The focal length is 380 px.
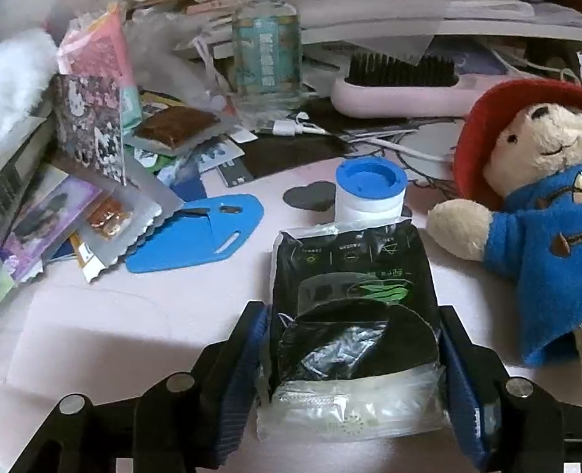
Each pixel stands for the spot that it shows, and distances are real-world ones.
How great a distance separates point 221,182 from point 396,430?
15.6cm

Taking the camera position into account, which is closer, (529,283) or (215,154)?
(529,283)

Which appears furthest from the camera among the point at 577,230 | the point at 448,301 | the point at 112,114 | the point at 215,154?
the point at 215,154

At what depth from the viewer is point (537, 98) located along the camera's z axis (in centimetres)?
12.1

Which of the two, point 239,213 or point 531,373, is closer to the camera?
point 531,373

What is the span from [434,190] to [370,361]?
12.6 centimetres

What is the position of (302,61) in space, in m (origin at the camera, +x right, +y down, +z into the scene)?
(0.006, -0.138, 0.277)

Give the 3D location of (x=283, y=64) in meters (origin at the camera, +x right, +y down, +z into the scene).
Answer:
(-0.008, -0.127, 0.261)

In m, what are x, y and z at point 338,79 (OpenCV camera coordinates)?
(0.031, -0.111, 0.250)

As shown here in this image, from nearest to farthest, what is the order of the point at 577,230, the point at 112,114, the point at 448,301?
the point at 577,230
the point at 448,301
the point at 112,114

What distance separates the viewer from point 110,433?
0.070 m

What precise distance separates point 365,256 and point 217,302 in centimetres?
6.2

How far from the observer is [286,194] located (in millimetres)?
198

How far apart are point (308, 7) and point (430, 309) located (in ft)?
0.827

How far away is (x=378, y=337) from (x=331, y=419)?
0.027 m

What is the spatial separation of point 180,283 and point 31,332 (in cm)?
7.6

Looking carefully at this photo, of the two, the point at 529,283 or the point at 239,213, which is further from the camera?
the point at 239,213

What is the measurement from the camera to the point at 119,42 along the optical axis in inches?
8.32

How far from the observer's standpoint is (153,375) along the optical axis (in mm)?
125

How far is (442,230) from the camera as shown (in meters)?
0.146

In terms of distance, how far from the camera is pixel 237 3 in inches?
10.78

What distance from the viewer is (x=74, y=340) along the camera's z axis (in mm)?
134

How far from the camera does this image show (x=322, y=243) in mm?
135
